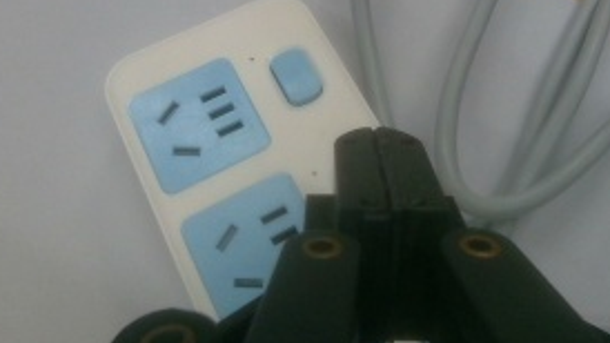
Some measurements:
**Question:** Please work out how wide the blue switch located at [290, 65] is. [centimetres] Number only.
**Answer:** 1.2

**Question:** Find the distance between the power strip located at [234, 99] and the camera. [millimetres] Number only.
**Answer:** 149

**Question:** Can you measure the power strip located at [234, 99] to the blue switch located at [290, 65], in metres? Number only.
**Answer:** 0.020

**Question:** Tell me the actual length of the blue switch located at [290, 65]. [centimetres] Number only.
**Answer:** 1.8

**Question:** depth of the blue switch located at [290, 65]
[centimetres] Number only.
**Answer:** 15.0

